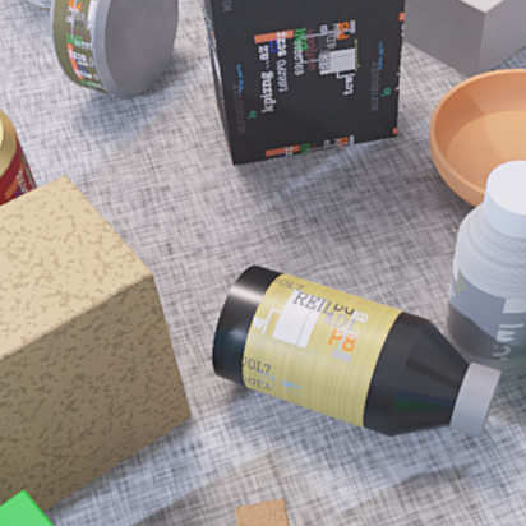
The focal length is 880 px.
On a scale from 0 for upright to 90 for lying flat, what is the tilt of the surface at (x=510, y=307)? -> 0°
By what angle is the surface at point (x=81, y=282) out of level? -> 0°
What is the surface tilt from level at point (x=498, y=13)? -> 89°
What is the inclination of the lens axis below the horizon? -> 49°
